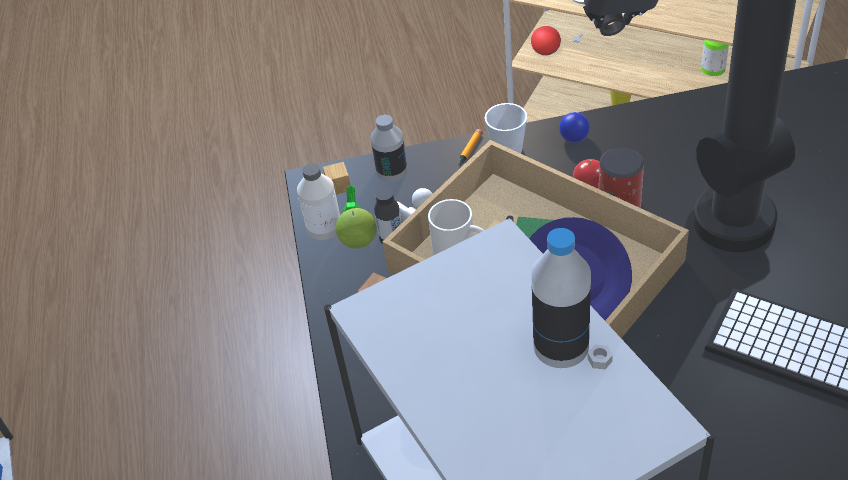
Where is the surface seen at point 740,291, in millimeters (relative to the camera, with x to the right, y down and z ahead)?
(507, 82, 1761)

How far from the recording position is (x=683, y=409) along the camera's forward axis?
1264 mm

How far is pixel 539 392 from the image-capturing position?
1.30 metres

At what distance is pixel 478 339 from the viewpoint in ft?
4.46

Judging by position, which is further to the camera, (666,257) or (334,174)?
(334,174)

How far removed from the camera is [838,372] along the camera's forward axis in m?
1.64

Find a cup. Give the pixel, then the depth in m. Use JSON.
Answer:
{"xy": [507, 125], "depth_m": 2.054}

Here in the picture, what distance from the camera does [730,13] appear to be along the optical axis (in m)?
2.75

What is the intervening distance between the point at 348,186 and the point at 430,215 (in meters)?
0.23

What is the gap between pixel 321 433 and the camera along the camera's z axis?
2.55 metres

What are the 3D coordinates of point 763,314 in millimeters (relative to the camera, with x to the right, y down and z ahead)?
(532, 117, 1722)

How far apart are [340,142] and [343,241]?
138.1cm

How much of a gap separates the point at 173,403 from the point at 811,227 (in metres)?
1.54

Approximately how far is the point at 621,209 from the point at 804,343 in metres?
0.36

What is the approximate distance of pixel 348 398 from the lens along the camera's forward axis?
155.9cm

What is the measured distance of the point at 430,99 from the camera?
333.6 centimetres

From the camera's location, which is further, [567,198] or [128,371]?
[128,371]

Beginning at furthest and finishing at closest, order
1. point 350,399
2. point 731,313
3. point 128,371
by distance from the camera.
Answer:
point 128,371 → point 731,313 → point 350,399
